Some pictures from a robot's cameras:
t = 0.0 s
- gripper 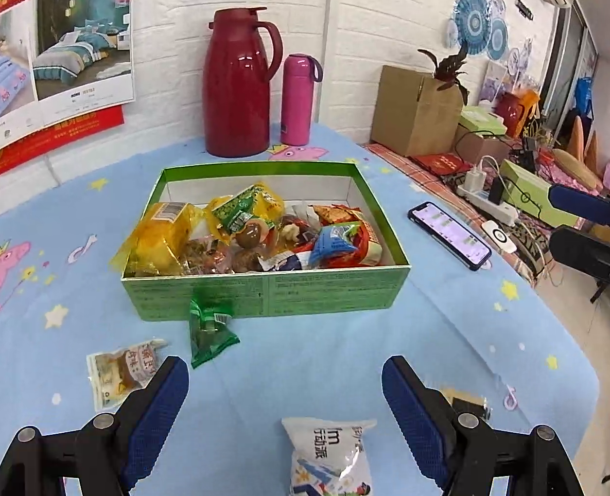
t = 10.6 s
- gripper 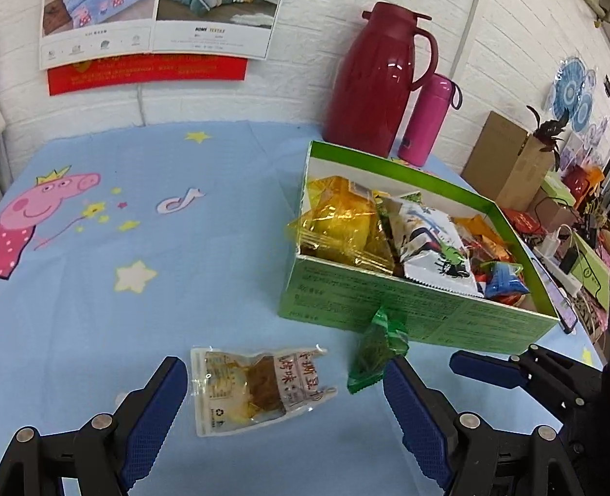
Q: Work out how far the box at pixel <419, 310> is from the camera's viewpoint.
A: approx. 216mm
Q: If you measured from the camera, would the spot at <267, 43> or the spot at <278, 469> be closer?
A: the spot at <278, 469>
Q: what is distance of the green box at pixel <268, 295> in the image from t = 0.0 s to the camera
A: approx. 279mm
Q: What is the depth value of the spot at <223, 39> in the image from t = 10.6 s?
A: approx. 399mm
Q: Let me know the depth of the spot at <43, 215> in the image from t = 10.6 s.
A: approx. 259mm
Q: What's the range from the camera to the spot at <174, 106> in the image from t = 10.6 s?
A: approx. 470mm
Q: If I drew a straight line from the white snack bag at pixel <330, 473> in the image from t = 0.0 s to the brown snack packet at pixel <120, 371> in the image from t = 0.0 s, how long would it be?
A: approx. 205mm
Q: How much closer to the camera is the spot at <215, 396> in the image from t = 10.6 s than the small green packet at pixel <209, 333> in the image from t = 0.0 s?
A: 72mm
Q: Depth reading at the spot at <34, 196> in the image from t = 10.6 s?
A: approx. 279mm
